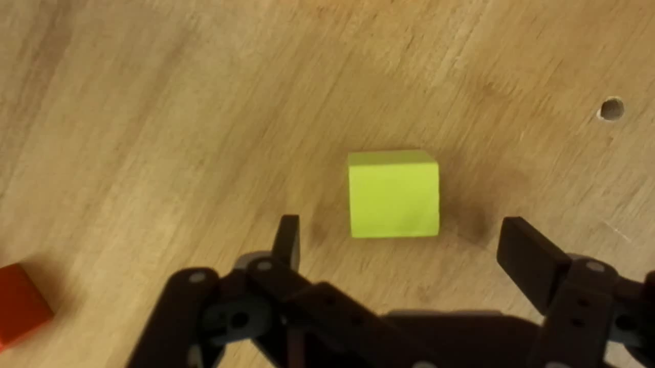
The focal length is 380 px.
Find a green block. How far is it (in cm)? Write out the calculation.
Location: (392, 175)
Endpoints: (349, 195), (438, 192)
Size in pixels = √((438 - 349)² + (195 - 192)²) = 89 px
Physical size ≈ 3.3 cm
Distance from the camera = focal length · physical size / size in pixels = 380 · 3.3 / 89 = 14.1 cm
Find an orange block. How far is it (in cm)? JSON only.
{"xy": [26, 312], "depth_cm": 17.2}
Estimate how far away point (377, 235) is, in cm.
14.3
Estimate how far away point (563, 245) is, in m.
0.169
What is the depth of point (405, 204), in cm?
14.1
